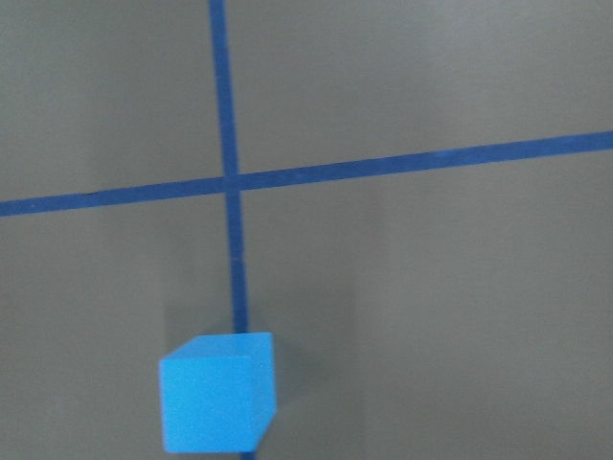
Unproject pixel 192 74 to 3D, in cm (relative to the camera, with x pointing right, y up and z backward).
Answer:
(-7.4, 10.1, -28.9)

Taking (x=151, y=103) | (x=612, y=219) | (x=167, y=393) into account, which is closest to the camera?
(x=167, y=393)

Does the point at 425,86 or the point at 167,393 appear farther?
the point at 425,86

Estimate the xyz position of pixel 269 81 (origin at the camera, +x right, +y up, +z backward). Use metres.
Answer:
(-0.024, 0.093, -0.282)

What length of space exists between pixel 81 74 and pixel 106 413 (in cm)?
23.4

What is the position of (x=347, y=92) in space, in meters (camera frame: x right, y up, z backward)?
(0.025, 0.084, -0.274)

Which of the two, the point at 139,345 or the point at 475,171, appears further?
the point at 139,345

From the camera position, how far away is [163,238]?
29.5 centimetres

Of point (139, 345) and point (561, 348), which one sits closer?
point (561, 348)

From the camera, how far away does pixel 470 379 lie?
26.7 cm

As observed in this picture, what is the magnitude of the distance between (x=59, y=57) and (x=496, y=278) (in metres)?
0.32

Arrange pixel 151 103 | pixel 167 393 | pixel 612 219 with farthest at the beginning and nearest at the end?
pixel 151 103 → pixel 612 219 → pixel 167 393

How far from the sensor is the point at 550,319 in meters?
0.26

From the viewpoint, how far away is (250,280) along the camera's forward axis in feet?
0.94

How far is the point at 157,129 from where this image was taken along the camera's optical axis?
294 mm

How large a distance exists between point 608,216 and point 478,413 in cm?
13.9

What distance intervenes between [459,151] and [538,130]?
0.05 m

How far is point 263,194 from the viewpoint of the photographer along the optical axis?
0.931 ft

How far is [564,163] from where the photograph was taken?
0.26 meters

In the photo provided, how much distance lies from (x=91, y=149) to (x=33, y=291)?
109 mm

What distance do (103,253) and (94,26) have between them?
6.08 inches

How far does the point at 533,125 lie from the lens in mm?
259

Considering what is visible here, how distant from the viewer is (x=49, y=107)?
0.31 metres
